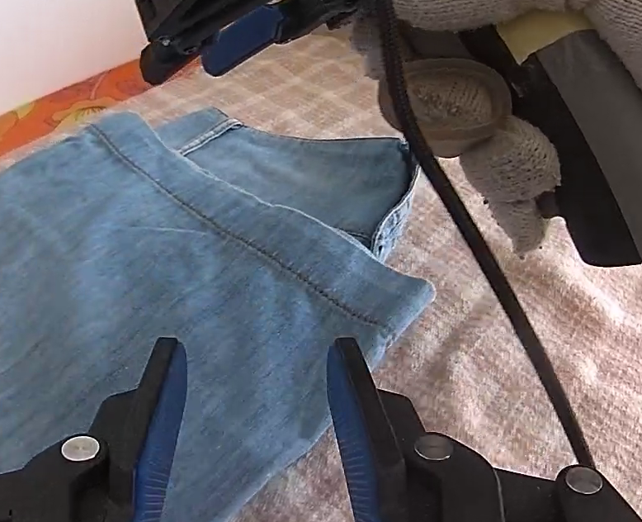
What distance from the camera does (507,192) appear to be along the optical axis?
114 millimetres

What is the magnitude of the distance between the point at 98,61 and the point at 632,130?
434 mm

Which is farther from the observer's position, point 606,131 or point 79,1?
point 79,1

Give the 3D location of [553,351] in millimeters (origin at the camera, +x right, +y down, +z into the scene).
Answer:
(120, 47, 238)

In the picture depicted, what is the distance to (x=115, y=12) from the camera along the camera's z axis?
15.03 inches

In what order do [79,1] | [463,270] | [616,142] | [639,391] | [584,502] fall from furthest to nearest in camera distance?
1. [79,1]
2. [463,270]
3. [639,391]
4. [616,142]
5. [584,502]

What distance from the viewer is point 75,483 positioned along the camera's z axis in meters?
0.066

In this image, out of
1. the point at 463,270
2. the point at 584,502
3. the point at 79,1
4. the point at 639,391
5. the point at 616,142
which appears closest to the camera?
the point at 584,502

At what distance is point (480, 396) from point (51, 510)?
0.204 metres

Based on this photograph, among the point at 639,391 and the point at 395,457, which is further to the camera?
the point at 639,391

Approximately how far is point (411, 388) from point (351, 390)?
0.450 feet

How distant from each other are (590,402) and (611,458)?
31 mm

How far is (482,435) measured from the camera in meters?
0.211

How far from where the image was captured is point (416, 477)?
0.250ft

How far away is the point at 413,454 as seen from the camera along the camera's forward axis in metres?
0.080

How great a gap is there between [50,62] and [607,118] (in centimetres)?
41.7

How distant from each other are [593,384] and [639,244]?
158 millimetres

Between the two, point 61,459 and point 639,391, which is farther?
point 639,391

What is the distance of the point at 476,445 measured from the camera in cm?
20.8

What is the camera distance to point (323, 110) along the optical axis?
39.9 centimetres

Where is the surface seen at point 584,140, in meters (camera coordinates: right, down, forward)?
(0.056, -0.024, 0.095)

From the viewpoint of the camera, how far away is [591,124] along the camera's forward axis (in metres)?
0.092

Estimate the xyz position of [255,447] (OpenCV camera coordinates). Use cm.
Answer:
(-2.3, 7.0, 18.0)
